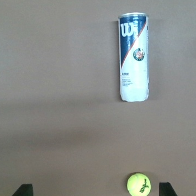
Input: the depth at the tennis can at pixel (133, 57)?
(1) 313 millimeters
(2) 510 millimeters
Output: 2
Input: With depth held fixed, what translation aligns the gripper with the tennis can at pixel (133, 57)?
(1) 70 millimeters right / 140 millimeters down
(2) 70 millimeters right / 140 millimeters up
(3) 70 millimeters left / 140 millimeters down
(4) 70 millimeters left / 140 millimeters up
Output: 2
